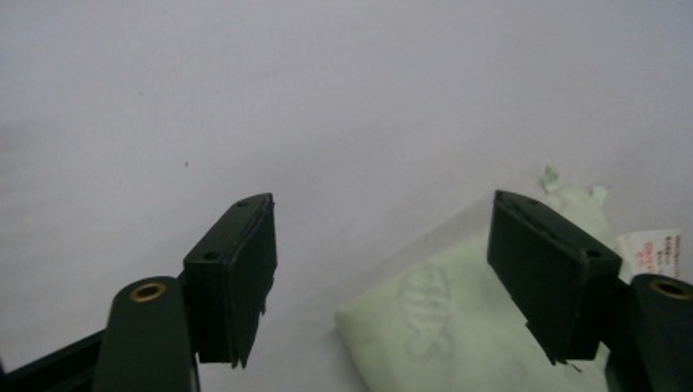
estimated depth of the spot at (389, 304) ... 13.7 centimeters
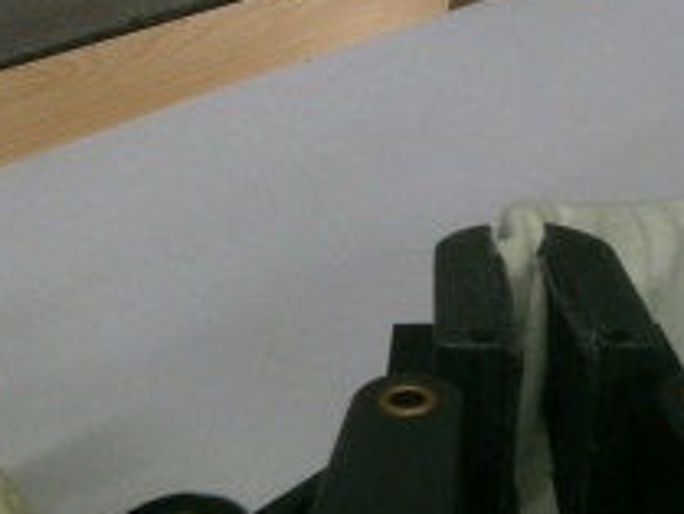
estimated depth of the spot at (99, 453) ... 26.9 centimeters
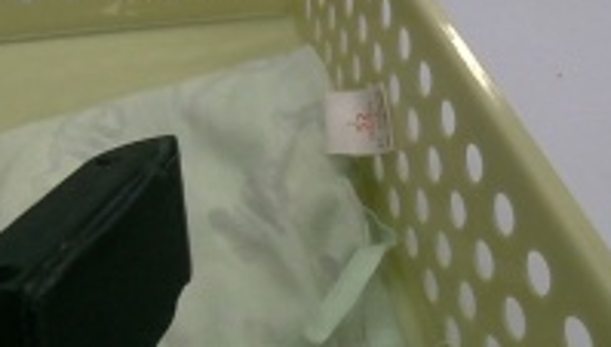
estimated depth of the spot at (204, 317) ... 17.6 centimeters
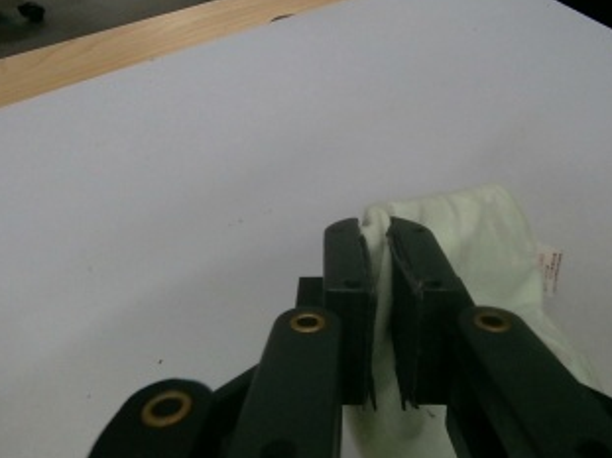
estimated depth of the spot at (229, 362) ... 19.9 centimeters
